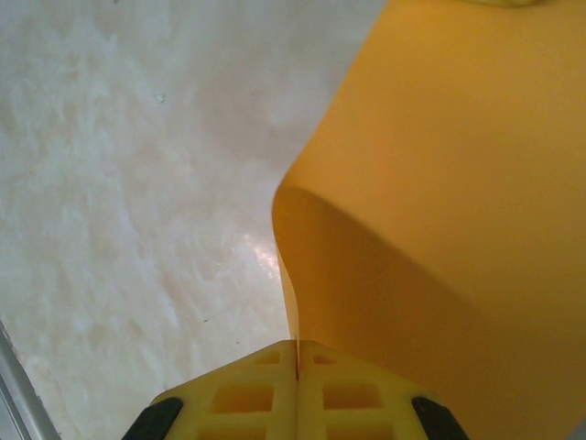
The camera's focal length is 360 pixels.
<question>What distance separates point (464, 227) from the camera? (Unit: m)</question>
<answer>Around 0.092 meters.</answer>
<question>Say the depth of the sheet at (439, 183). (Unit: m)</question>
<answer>0.095 meters from the camera.</answer>
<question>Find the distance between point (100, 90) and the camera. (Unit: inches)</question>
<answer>Estimated at 6.7 inches.</answer>
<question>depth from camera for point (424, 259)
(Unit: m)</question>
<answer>Estimated at 0.096 meters.</answer>
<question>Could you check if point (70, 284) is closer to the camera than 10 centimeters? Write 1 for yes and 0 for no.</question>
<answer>0</answer>
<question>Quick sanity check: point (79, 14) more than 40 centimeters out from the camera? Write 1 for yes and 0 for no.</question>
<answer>0</answer>
